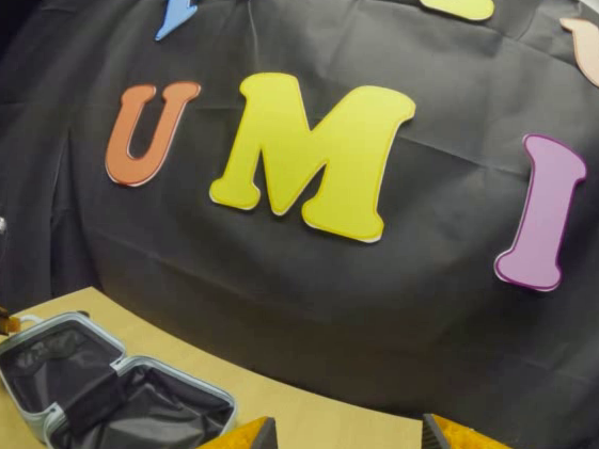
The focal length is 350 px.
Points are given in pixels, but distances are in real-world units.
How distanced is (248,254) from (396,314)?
328mm

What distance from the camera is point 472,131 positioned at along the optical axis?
59.8 centimetres

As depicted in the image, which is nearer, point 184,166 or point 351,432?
point 351,432

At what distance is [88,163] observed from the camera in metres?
0.852

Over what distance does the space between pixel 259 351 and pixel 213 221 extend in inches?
13.30

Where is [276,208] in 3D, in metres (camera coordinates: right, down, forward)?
(-0.047, -0.039, 0.707)

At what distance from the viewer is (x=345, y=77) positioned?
2.231 feet

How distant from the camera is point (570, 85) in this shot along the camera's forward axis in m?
0.532

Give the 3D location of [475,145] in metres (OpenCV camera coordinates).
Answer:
(0.322, -0.187, 0.595)

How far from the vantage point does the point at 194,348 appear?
757 millimetres

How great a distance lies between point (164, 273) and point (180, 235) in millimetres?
113

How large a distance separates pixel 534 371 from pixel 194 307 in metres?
0.776

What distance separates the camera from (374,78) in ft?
2.169

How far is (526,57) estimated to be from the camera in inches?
22.23

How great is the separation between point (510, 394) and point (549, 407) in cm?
12.6

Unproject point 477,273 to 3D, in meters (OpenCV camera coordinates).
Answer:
(0.331, 0.091, 0.588)

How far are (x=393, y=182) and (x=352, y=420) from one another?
53.1 centimetres

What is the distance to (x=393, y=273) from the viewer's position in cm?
63.0

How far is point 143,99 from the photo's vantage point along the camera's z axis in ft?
2.599
